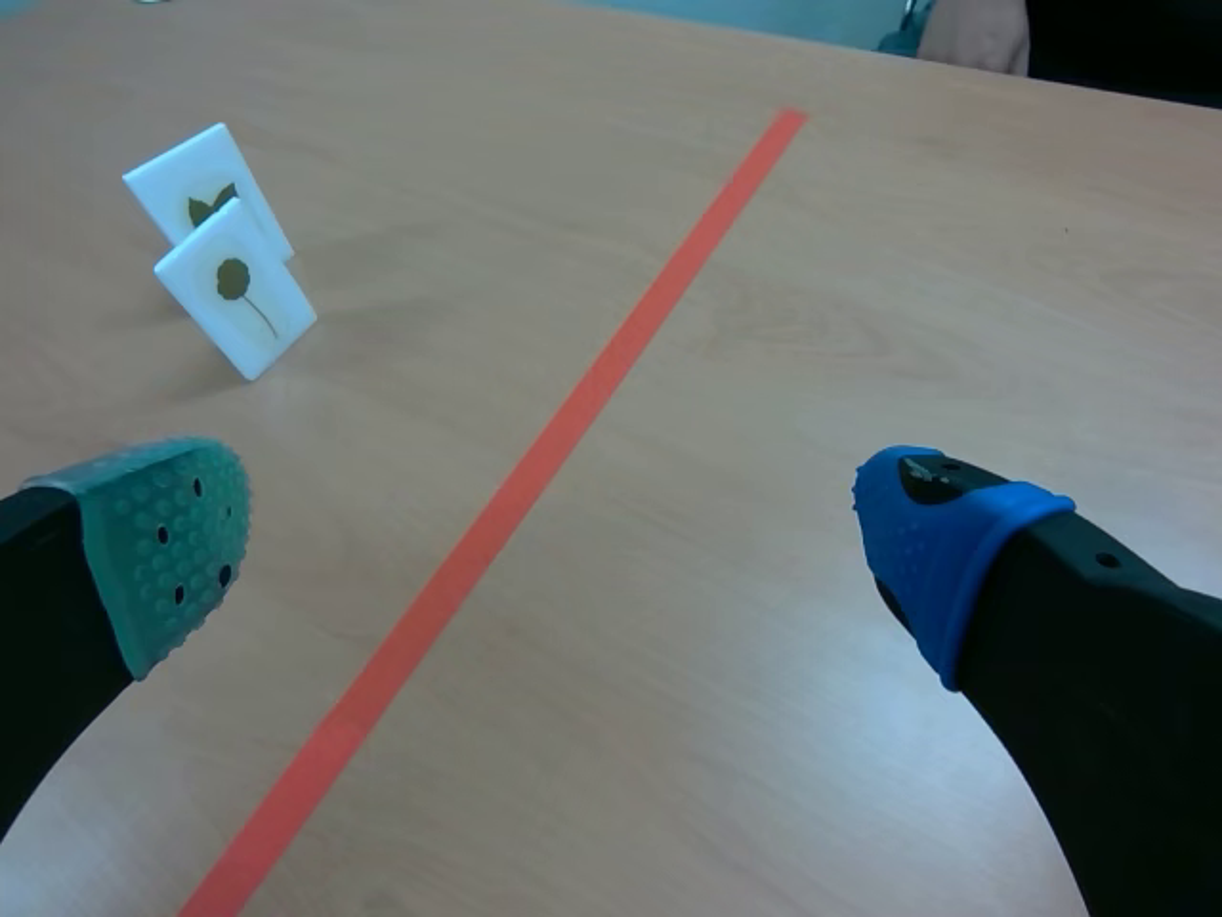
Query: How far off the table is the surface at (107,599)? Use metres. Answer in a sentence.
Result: Its height is 0.234 meters.
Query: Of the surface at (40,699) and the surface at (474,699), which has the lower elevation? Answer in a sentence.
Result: The surface at (474,699) is lower.
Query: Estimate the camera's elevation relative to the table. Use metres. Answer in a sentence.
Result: The camera is at 0.308 meters.
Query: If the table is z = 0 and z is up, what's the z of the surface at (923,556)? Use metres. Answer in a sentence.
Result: It's 0.218 meters up.
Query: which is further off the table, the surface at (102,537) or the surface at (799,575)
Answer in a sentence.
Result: The surface at (102,537) is higher.
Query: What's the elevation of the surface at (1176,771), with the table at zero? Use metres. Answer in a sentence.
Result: Its height is 0.238 meters.
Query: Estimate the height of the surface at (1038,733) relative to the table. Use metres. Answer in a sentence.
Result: It's 0.221 meters up.
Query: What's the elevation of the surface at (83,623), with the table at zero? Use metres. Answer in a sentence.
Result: Its height is 0.235 meters.
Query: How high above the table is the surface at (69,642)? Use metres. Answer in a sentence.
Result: Its height is 0.236 meters.
